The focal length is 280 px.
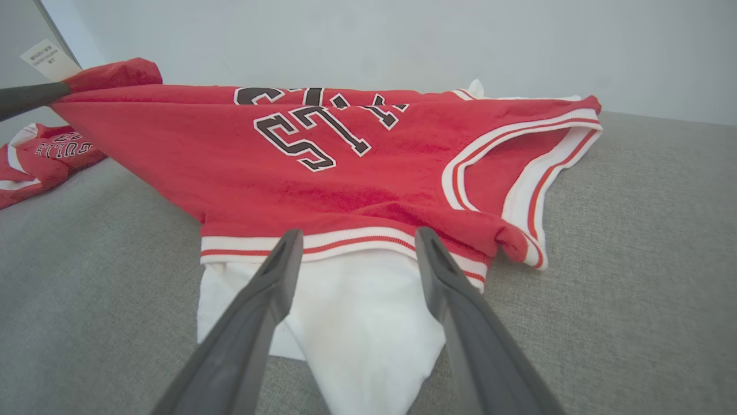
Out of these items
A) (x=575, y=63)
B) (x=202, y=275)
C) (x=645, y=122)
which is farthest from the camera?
(x=575, y=63)

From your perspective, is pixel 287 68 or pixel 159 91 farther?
pixel 287 68

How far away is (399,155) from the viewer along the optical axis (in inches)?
9.39

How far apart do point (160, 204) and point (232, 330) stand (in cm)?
24.2

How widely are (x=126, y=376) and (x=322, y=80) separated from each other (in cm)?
61.3

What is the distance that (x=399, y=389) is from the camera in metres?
0.122

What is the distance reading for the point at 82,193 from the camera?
0.293 m

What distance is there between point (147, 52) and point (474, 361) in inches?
43.74

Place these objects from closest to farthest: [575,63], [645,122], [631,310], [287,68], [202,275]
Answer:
[631,310]
[202,275]
[645,122]
[575,63]
[287,68]

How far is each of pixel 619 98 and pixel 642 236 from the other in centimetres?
39.9

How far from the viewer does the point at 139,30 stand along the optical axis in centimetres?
73.8

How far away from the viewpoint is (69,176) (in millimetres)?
329

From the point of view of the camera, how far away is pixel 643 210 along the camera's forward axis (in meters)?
0.174

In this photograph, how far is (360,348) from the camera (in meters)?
0.136

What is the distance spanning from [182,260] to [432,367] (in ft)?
0.596

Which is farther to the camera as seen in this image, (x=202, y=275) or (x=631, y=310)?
(x=202, y=275)

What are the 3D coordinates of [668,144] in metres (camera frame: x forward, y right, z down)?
(0.234, 0.264, -0.075)

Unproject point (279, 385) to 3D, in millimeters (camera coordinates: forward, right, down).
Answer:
(134, -44, 75)

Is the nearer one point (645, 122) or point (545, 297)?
point (545, 297)

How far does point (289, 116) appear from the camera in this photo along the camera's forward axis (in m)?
0.238

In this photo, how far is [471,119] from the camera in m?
0.244

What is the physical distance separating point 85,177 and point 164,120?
0.646 ft

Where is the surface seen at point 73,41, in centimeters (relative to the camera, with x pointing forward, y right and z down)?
(80.0, -91.9, -58.7)
